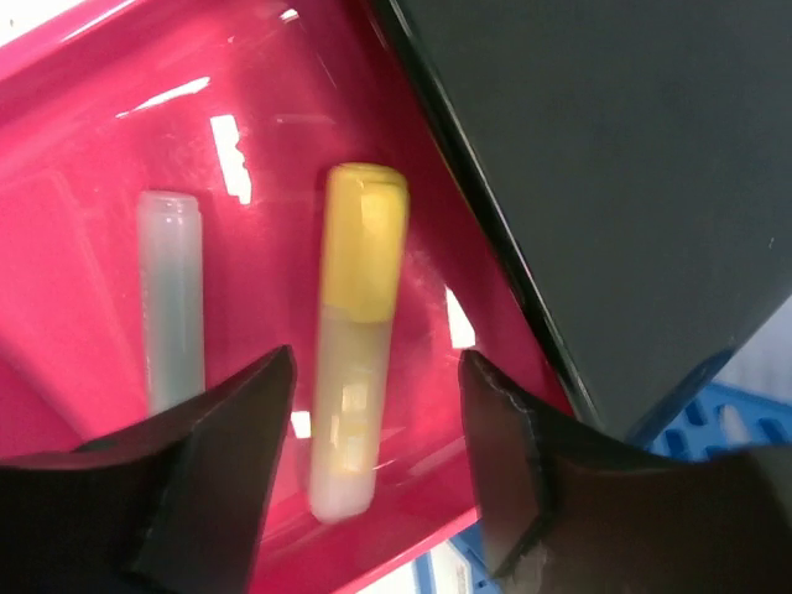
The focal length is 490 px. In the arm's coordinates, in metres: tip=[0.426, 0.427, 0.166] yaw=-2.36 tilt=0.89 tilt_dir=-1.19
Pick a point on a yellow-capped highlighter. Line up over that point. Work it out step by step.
Yellow-capped highlighter: at (353, 407)
Where the gripper would land: (375, 358)
Gap right in the image ≈ -0.007 m
Gap up in the image ≈ -0.016 m
Image right, in the arm's axes = (cos(yaw), sin(yaw)) = (cos(-2.36), sin(-2.36)) = (-0.710, -0.704)
Image up, in the arm's axes = (-sin(yaw), cos(yaw)) = (0.704, -0.710)
Move = gap right × image right + gap up × image up = -0.007 × (-0.710, -0.704) + (-0.016) × (0.704, -0.710) = (-0.006, 0.016) m
Goal = tip + move = (0.426, 0.427) + (-0.006, 0.016) = (0.420, 0.443) m
Length of the move = √((-0.006)² + 0.016²) = 0.017 m
Lined up before the move (within 0.02 m)? 0.017 < 0.02, so yes
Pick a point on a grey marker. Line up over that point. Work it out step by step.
Grey marker: at (170, 316)
Where the gripper would land: (375, 358)
Gap right in the image ≈ -0.057 m
Gap up in the image ≈ 0.013 m
Image right, in the arm's axes = (cos(yaw), sin(yaw)) = (cos(-2.36), sin(-2.36)) = (-0.710, -0.704)
Image up, in the arm's axes = (-sin(yaw), cos(yaw)) = (0.704, -0.710)
Move = gap right × image right + gap up × image up = -0.057 × (-0.710, -0.704) + 0.013 × (0.704, -0.710) = (0.050, 0.031) m
Goal = tip + move = (0.426, 0.427) + (0.050, 0.031) = (0.476, 0.458) m
Length of the move = √(0.050² + 0.031²) = 0.059 m
Lined up before the move (within 0.02 m)? 0.059 ≥ 0.02, so no
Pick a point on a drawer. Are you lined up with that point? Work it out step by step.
Drawer: at (74, 186)
Where the gripper would land: (375, 358)
Gap right in the image ≈ -0.079 m
Gap up in the image ≈ 0.049 m
Image right, in the arm's axes = (cos(yaw), sin(yaw)) = (cos(-2.36), sin(-2.36)) = (-0.710, -0.704)
Image up, in the arm's axes = (-sin(yaw), cos(yaw)) = (0.704, -0.710)
Move = gap right × image right + gap up × image up = -0.079 × (-0.710, -0.704) + 0.049 × (0.704, -0.710) = (0.091, 0.021) m
Goal = tip + move = (0.426, 0.427) + (0.091, 0.021) = (0.517, 0.448) m
Length of the move = √(0.091² + 0.021²) = 0.093 m
Lined up (within 0.02 m)? 0.093 ≥ 0.02, so no
